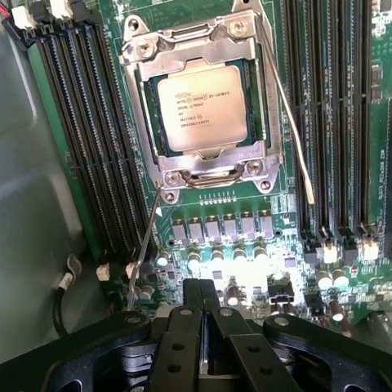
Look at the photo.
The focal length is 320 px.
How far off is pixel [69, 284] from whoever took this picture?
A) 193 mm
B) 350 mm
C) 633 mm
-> A) 193 mm
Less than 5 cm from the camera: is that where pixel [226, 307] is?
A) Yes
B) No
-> B) No
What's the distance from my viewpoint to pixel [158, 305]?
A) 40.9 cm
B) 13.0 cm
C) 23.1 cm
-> C) 23.1 cm
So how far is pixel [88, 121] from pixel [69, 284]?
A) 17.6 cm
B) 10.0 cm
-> B) 10.0 cm
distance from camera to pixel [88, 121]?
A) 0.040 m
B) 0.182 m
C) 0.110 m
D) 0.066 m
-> B) 0.182 m
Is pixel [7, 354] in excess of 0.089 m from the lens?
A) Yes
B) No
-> A) Yes
